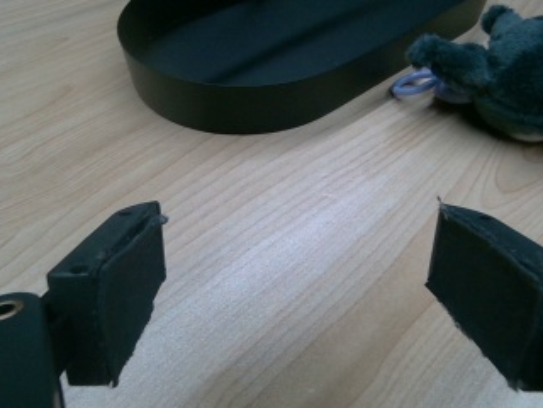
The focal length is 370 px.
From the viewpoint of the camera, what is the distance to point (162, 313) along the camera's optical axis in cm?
13.9

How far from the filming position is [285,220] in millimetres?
166

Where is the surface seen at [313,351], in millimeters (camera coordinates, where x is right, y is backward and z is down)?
(15, -131, 52)

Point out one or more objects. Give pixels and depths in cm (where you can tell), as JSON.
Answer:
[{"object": "plush", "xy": [538, 77], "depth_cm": 17.1}, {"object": "tray", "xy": [275, 77]}]

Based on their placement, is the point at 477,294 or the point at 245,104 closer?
the point at 477,294

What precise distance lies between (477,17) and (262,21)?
160 mm

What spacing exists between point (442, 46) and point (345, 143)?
0.219ft

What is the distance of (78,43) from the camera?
262 millimetres

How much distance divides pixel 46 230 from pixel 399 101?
20.1cm

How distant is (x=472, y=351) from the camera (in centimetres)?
13.2

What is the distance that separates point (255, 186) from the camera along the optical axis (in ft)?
0.588

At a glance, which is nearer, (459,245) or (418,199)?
(459,245)

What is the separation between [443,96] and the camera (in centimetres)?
21.1

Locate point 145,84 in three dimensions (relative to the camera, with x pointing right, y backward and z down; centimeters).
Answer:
(-7.0, -20.2, -6.6)

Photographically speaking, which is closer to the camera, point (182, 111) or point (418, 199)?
point (418, 199)

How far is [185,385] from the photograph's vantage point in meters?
0.123

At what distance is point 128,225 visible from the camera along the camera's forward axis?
8.1 cm

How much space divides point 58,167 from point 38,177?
0.035 feet
